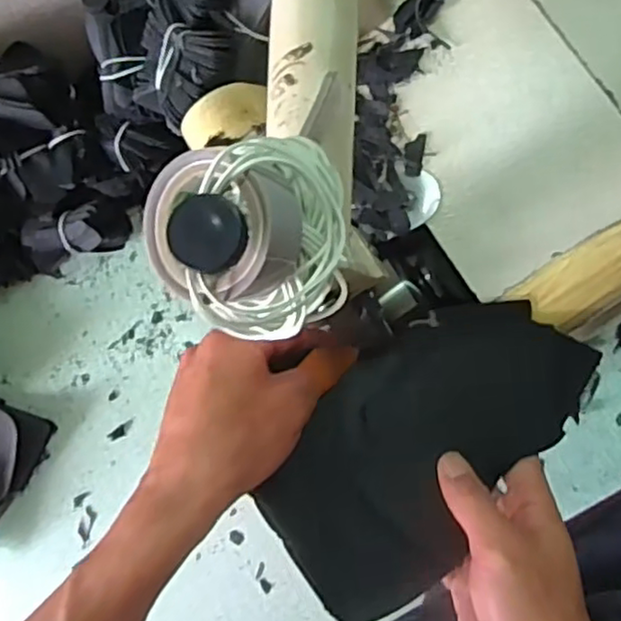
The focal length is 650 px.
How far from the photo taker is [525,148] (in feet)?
1.214

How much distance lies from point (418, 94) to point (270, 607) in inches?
16.57

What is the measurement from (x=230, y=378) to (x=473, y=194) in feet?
0.582

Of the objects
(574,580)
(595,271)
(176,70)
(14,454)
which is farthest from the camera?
(14,454)

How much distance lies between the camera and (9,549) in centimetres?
62.7

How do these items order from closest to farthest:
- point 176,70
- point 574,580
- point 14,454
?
point 574,580, point 176,70, point 14,454

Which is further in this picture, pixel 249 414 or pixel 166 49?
pixel 166 49

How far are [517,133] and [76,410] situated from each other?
450mm

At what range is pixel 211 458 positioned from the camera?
320 millimetres

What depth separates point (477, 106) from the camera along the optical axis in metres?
0.380

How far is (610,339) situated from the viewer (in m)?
0.484

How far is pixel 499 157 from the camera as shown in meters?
0.375

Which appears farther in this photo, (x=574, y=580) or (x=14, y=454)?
(x=14, y=454)

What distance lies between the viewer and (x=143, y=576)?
12.30 inches

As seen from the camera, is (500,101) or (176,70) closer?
(500,101)

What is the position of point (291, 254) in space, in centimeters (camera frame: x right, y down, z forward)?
(-0.5, -1.8, 20.9)

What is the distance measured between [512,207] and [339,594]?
236mm

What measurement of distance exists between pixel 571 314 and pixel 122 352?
15.59 inches

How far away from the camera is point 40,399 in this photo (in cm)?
62.1

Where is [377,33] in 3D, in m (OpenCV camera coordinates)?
(0.043, -0.175, 0.397)

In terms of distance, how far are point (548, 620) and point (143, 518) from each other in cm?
18.9

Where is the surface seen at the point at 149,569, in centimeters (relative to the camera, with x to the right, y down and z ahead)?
(-7.1, 11.6, 31.3)

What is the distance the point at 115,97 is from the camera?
1.636 feet
